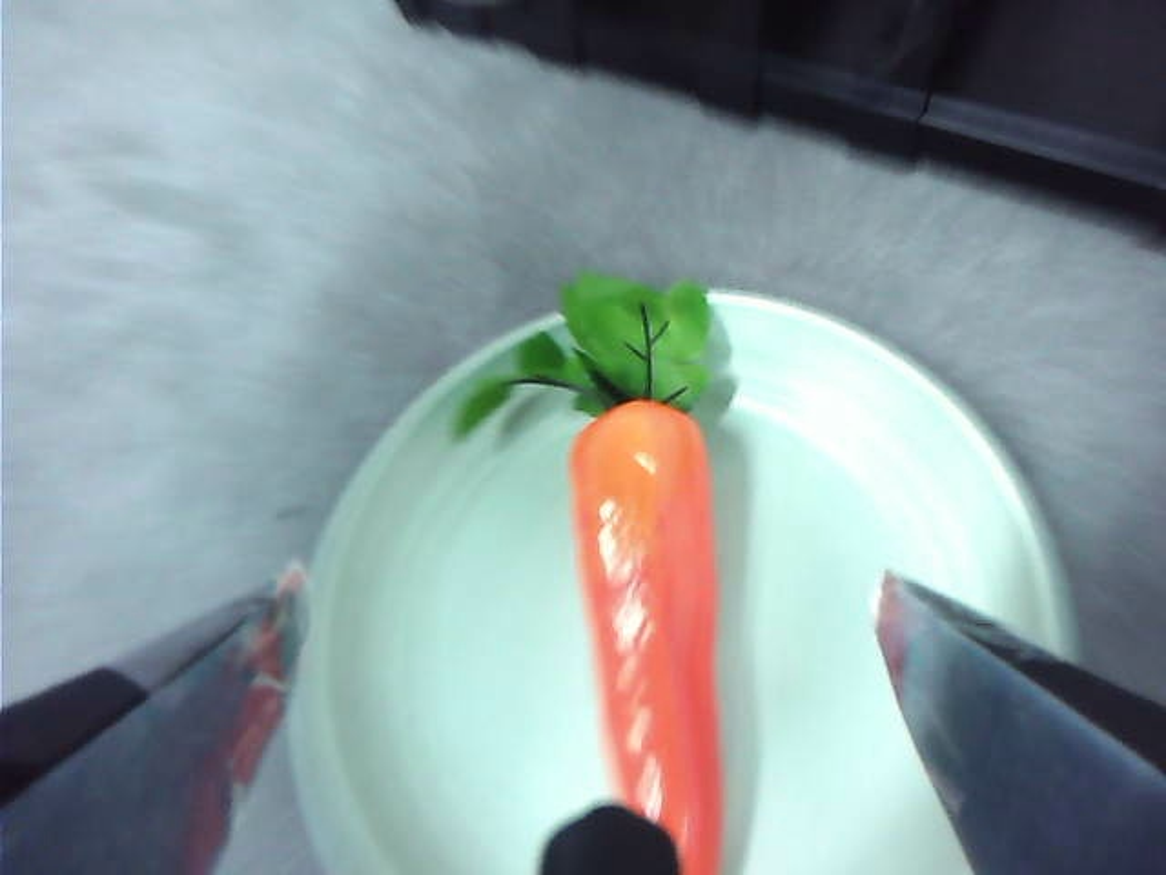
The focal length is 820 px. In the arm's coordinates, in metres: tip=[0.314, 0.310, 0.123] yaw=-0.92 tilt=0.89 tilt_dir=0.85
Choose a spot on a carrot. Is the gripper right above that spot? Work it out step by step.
Carrot: pixel (647, 584)
Spot straight below the gripper: (672, 693)
Offset right in the picture ≈ -0.004 m
Offset up in the picture ≈ 0.024 m
Picture right, in the arm's axes = (cos(yaw), sin(yaw)) = (cos(-0.92), sin(-0.92)) = (0.606, -0.796)
Picture up, in the arm's axes = (-sin(yaw), cos(yaw)) = (0.796, 0.606)
Move = offset right · picture right + offset up · picture up = -0.004 · (0.606, -0.796) + 0.024 · (0.796, 0.606) = (0.017, 0.018) m
Goal = tip + move = (0.314, 0.310) + (0.017, 0.018) = (0.331, 0.328) m
Distance to move = √(0.017² + 0.018²) = 0.025 m
Lined up (within 0.02 m)? 0.025 ≥ 0.02, so no
